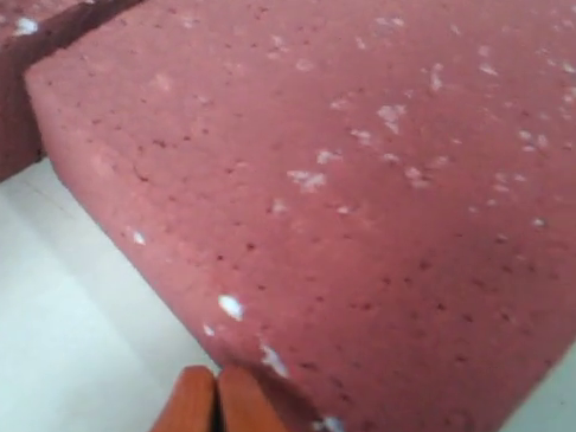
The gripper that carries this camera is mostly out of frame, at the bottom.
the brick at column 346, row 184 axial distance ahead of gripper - 1.8 centimetres
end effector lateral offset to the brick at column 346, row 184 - 2.7 centimetres to the right
